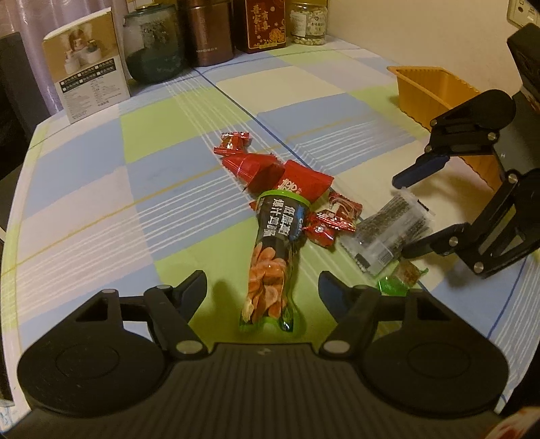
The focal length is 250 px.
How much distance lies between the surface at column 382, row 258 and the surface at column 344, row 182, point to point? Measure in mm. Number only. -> 97
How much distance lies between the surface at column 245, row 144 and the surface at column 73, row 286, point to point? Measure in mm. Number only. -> 235
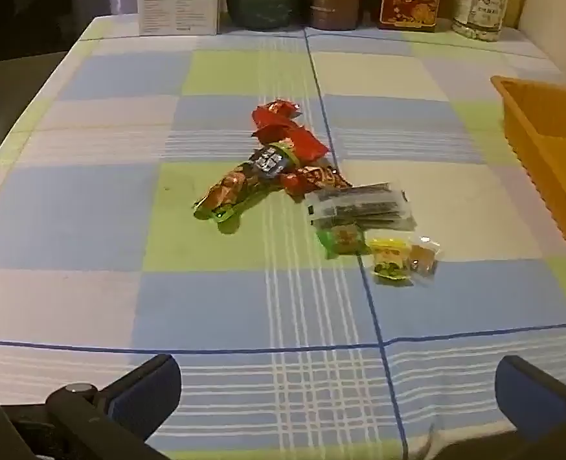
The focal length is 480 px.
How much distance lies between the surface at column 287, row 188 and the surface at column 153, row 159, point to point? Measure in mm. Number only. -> 149
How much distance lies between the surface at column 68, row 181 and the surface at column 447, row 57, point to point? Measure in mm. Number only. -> 594
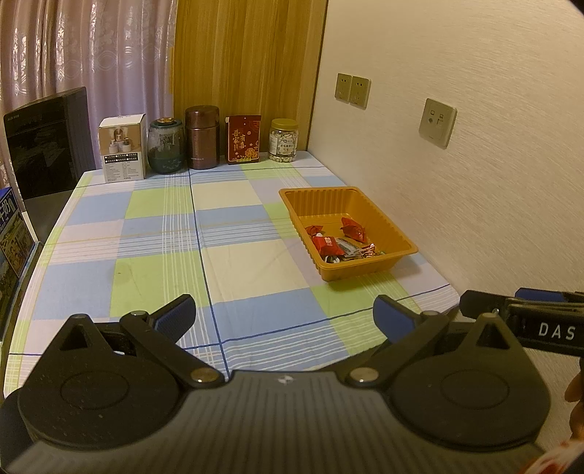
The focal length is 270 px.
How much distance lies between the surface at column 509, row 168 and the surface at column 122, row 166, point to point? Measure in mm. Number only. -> 949
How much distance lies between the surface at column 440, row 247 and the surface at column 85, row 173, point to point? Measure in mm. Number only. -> 1081
